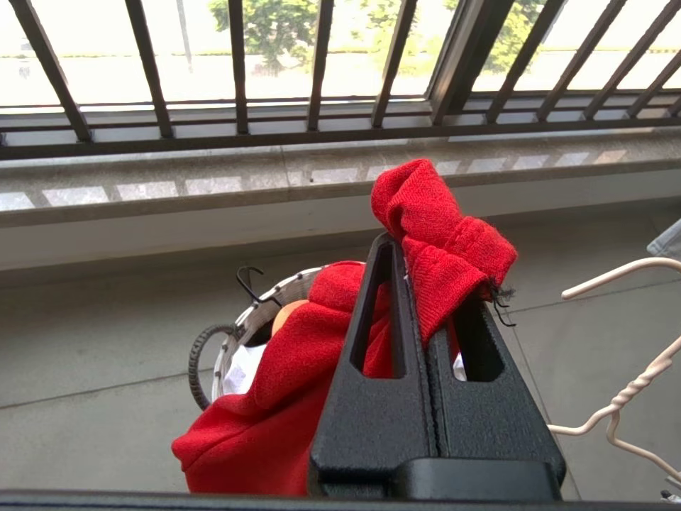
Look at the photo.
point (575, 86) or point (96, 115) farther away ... Point (575, 86).
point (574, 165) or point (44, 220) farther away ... Point (574, 165).
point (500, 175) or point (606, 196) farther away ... Point (606, 196).
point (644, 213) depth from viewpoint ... 54 inches.
